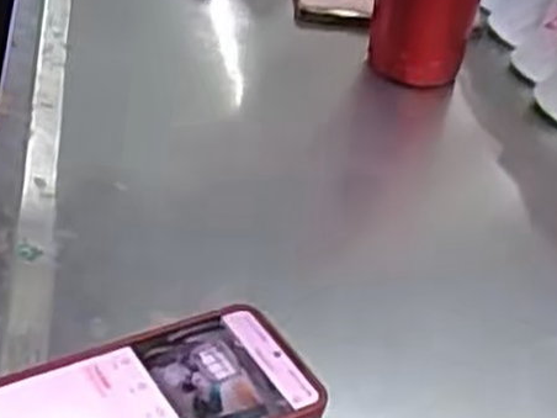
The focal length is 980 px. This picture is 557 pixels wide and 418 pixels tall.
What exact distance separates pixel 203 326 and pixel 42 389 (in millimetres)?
89

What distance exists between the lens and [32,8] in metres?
0.718

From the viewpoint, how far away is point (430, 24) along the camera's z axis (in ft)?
2.576

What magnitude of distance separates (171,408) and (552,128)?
1.478 feet

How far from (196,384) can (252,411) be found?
0.031 m

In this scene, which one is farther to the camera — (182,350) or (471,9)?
(471,9)

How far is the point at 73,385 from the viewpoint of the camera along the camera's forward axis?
461 millimetres

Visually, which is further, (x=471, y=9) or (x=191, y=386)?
(x=471, y=9)

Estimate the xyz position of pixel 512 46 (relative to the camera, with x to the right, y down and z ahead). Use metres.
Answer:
(0.206, -0.143, 0.876)

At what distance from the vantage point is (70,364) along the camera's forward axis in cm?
46.5

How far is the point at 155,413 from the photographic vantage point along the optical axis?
17.68 inches

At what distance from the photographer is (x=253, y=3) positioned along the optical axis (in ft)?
3.789

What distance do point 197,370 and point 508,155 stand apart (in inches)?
17.00

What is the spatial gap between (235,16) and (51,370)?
0.786m

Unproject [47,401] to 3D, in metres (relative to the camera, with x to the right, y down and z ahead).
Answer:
(-0.107, 0.089, 0.450)

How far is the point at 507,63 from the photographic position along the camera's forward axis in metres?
0.862

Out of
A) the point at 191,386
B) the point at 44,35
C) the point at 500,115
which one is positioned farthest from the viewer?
the point at 500,115

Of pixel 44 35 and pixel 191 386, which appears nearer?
pixel 191 386

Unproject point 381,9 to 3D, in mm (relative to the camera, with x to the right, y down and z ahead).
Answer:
(84, -163, 813)

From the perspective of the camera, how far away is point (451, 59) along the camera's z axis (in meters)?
0.818

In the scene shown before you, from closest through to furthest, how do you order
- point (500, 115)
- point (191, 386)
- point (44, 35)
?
point (191, 386), point (44, 35), point (500, 115)

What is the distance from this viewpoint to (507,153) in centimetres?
81.7
